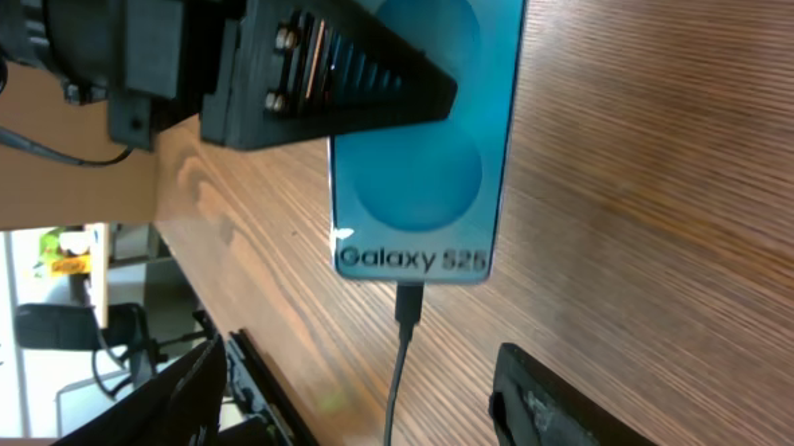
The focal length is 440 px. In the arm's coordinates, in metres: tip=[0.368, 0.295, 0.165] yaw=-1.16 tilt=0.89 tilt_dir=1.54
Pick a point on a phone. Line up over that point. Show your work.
Phone: pixel (415, 172)
Spot straight below the gripper: (627, 254)
Error right in the image ≈ -0.045 m
Error up in the image ≈ 0.040 m
Image right, in the arm's axes = (cos(yaw), sin(yaw)) = (cos(-1.16), sin(-1.16)) = (0.399, -0.917)
Image up, in the arm's axes = (-sin(yaw), cos(yaw)) = (0.917, 0.399)
Move = error right × image right + error up × image up = -0.045 × (0.399, -0.917) + 0.040 × (0.917, 0.399) = (0.019, 0.057) m
Goal = tip + move = (0.368, 0.295) + (0.019, 0.057) = (0.387, 0.352) m
Length of the move = √(0.019² + 0.057²) = 0.060 m
Lined up to begin with (within 0.02 m)? 0.060 ≥ 0.02, so no
